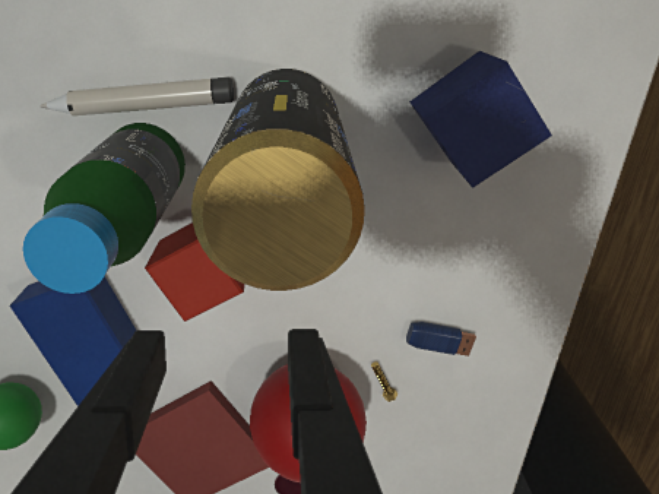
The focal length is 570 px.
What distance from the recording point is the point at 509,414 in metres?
0.380

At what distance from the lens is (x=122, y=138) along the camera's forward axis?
259mm

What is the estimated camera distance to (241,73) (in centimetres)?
28.1

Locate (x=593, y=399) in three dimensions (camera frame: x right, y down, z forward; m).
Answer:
(0.426, 0.247, 0.981)

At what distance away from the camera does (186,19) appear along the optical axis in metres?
0.269

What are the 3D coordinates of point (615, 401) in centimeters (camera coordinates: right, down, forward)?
(43.3, 23.4, 92.3)

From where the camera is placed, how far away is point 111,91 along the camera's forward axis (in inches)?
10.68

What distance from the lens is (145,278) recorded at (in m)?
0.327

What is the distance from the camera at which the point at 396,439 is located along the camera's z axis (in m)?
0.386

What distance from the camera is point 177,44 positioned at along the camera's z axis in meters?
0.274

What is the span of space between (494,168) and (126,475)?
1.033 feet
